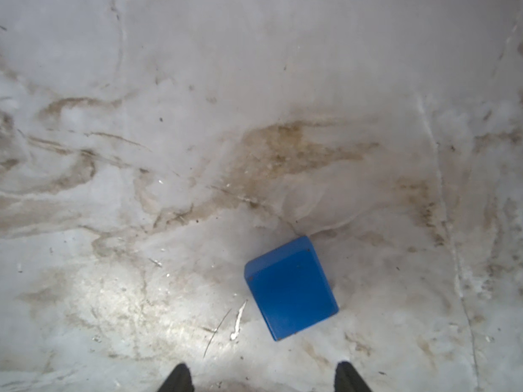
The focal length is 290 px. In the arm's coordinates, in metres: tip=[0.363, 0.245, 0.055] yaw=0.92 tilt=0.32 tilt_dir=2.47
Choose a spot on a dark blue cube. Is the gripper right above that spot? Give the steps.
Dark blue cube: at (290, 287)
Spot straight below the gripper: (259, 319)
Offset right in the image ≈ 0.013 m
Offset up in the image ≈ 0.021 m
Image right, in the arm's axes = (cos(yaw), sin(yaw)) = (cos(0.92), sin(0.92)) = (0.606, 0.796)
Image up, in the arm's axes = (-sin(yaw), cos(yaw)) = (-0.796, 0.606)
Move = offset right × image right + offset up × image up = 0.013 × (0.606, 0.796) + 0.021 × (-0.796, 0.606) = (-0.009, 0.023) m
New position = tip + move = (0.363, 0.245) + (-0.009, 0.023) = (0.354, 0.268) m
Length of the move = √((-0.009)² + 0.023²) = 0.025 m
Lined up (within 0.02 m)? 0.025 ≥ 0.02, so no
